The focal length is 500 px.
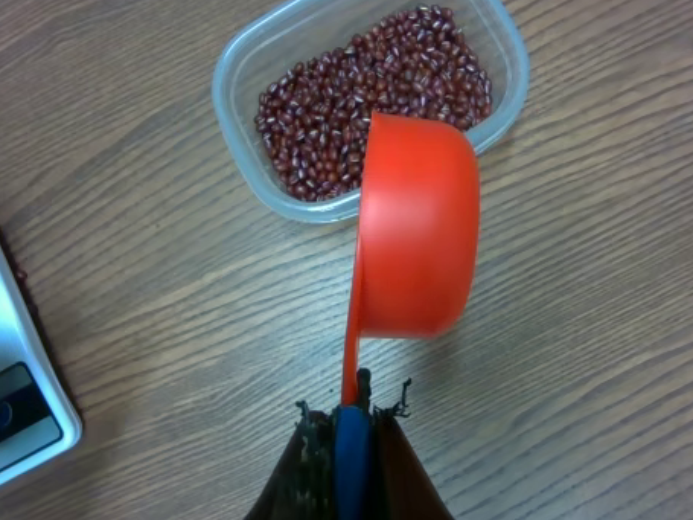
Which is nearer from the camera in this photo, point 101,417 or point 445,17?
point 445,17

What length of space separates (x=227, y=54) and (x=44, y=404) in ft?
0.795

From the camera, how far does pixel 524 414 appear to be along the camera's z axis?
11.87 inches

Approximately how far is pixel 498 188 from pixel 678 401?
171 mm

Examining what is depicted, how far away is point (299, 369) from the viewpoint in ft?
1.045

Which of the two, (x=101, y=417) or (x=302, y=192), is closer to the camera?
(x=302, y=192)

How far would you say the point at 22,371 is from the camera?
12.43 inches

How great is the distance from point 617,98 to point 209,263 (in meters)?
0.289

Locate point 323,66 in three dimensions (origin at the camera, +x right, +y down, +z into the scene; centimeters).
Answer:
(-1.3, -11.6, 29.7)

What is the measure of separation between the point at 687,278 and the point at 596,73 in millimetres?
143

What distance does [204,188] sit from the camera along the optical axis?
0.337 meters

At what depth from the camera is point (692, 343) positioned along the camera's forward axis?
0.967 ft

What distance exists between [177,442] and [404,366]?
0.508ft

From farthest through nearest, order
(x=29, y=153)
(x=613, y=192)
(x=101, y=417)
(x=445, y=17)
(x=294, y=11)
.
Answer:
(x=29, y=153)
(x=101, y=417)
(x=613, y=192)
(x=445, y=17)
(x=294, y=11)

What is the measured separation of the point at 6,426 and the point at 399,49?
33.7 centimetres

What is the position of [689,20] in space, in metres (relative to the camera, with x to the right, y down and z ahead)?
(0.226, -0.157, 0.313)

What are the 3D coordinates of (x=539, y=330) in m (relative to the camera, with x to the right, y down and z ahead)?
(0.122, 0.044, 0.305)

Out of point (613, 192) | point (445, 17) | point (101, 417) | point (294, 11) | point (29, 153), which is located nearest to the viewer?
point (294, 11)

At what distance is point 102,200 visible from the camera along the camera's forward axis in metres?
0.343

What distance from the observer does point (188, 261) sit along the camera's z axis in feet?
1.093

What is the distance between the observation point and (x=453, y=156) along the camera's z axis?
116 mm

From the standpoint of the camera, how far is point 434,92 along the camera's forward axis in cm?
28.2

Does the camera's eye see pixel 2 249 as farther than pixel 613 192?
Yes
